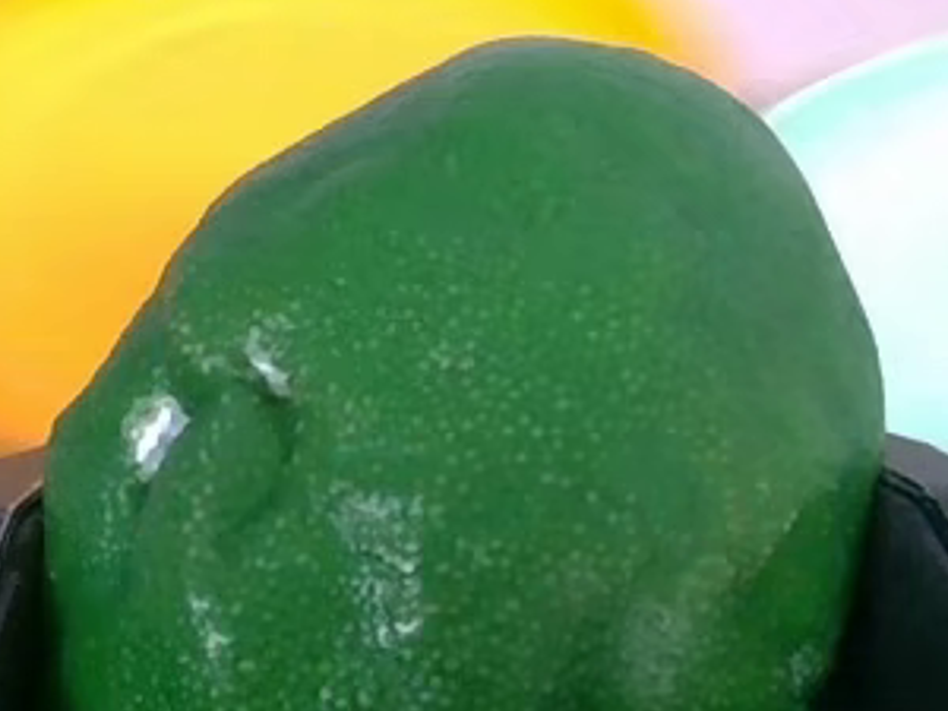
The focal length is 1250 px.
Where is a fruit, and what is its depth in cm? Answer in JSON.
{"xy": [466, 469], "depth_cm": 6.8}
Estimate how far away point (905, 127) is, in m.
0.233
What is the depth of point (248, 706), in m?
0.067
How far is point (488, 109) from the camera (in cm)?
8.3
